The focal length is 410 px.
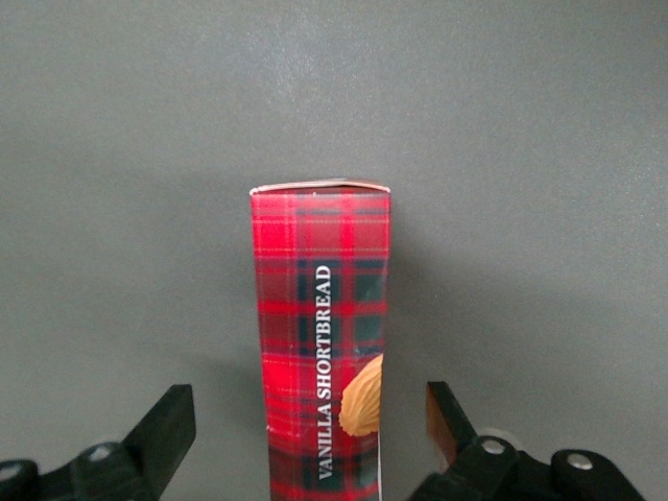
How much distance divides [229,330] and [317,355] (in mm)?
120

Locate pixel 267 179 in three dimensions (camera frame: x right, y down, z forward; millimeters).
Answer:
(-36, -40, 212)

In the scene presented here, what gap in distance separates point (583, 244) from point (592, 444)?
11.7 centimetres

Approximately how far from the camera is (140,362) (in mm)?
235

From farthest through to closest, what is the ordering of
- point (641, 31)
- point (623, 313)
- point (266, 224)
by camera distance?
point (623, 313) → point (641, 31) → point (266, 224)

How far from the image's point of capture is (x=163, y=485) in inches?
4.85

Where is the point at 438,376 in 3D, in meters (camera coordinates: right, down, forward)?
(0.057, 0.068, 0.228)

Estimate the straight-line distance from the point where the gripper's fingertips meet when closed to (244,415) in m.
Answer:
0.096

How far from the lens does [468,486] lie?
3.28 inches

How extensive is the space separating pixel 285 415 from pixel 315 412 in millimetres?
10

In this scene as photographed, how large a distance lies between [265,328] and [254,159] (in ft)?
0.373

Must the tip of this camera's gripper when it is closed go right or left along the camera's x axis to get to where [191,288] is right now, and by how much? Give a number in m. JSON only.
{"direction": "left", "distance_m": 0.069}

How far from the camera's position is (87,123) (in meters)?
0.210

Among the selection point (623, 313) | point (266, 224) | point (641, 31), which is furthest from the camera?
point (623, 313)

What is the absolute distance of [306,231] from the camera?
11.7 cm

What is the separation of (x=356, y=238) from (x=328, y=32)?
13.1 centimetres

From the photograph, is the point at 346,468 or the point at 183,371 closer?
the point at 346,468

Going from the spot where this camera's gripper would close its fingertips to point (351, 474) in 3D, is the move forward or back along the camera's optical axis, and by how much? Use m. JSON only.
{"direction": "back", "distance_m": 0.032}

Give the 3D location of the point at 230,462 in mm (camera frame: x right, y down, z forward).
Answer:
(-65, 126, 245)

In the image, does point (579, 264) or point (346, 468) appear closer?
point (346, 468)

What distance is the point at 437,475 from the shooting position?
8.7cm

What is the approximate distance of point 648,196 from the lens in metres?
0.205

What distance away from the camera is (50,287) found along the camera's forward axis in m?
0.229

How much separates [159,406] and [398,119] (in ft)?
0.538

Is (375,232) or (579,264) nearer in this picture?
(375,232)

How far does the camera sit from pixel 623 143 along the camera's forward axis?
7.91 inches

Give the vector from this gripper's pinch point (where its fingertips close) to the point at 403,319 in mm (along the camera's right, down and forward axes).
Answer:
(49, -17, 59)
